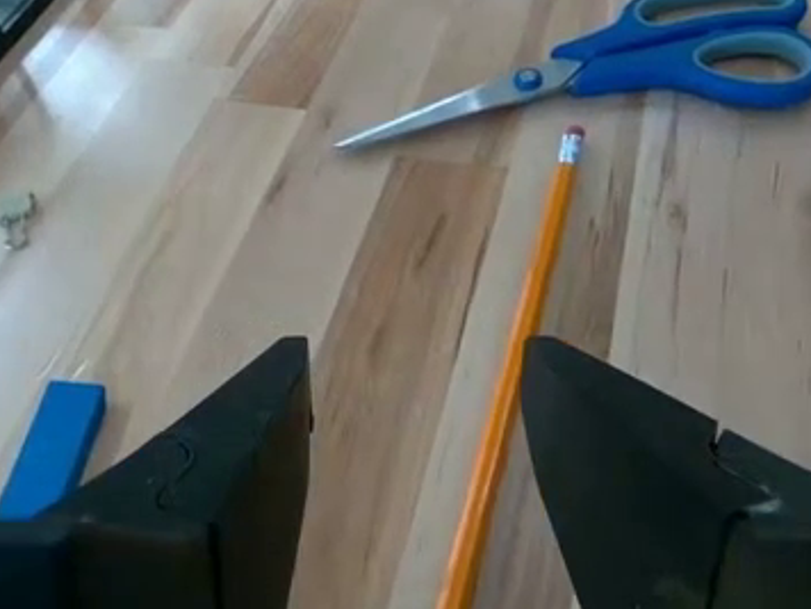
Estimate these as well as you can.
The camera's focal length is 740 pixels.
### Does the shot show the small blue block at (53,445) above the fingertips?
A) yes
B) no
B)

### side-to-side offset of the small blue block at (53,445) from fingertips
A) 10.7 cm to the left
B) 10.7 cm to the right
A)

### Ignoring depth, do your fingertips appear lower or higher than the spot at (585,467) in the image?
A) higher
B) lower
A)

